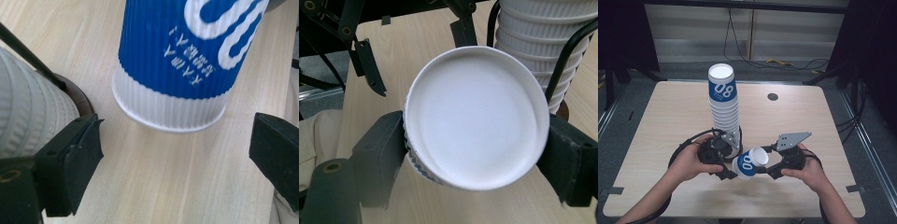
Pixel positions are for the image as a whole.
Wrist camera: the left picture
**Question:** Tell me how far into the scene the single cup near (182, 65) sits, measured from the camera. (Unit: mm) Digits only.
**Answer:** 84

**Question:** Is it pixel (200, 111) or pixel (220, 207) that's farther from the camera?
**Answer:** pixel (220, 207)

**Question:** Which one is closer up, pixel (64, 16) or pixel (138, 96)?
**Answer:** pixel (138, 96)

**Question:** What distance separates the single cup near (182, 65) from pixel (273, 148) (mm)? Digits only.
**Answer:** 46

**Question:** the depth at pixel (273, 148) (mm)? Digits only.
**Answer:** 71

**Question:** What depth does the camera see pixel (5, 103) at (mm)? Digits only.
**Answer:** 84

